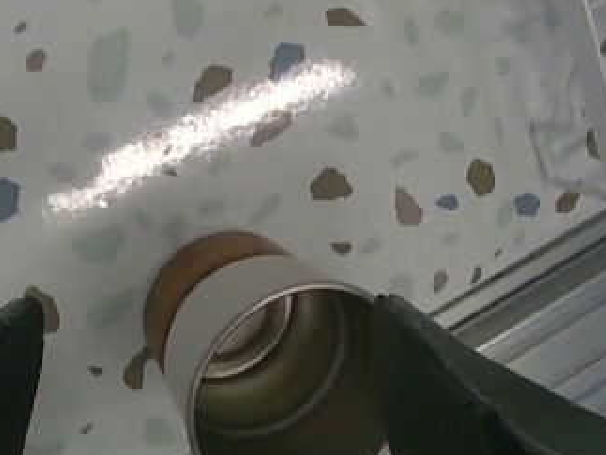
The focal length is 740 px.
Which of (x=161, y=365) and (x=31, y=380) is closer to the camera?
(x=31, y=380)

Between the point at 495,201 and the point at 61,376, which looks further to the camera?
the point at 495,201

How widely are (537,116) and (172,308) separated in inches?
7.84

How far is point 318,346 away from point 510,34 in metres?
0.165

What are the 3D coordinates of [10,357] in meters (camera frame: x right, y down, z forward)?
(-0.049, 0.022, 0.122)

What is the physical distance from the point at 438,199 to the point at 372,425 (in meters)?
0.120

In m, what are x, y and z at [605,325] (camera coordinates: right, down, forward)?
(0.159, 0.051, 0.404)

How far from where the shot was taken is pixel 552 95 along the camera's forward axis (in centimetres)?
35.4

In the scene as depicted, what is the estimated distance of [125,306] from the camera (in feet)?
0.955

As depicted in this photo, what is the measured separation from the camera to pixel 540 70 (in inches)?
13.69

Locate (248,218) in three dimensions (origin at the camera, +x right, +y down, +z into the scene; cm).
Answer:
(-2.3, -0.4, 30.4)

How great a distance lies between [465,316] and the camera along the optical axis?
0.365 metres

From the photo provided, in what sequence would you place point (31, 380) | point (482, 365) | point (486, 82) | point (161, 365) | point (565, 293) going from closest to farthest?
point (482, 365) < point (31, 380) < point (161, 365) < point (486, 82) < point (565, 293)

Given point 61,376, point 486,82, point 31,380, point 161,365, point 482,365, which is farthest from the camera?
point 486,82

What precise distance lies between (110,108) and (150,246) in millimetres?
57

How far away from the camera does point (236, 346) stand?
308 mm

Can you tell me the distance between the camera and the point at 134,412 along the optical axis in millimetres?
304

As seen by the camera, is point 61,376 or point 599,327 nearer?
point 61,376

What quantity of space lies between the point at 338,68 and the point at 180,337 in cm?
13.0

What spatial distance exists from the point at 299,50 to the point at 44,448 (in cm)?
18.9

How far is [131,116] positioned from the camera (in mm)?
272

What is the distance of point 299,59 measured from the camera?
0.295 m

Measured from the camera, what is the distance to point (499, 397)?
0.308 ft
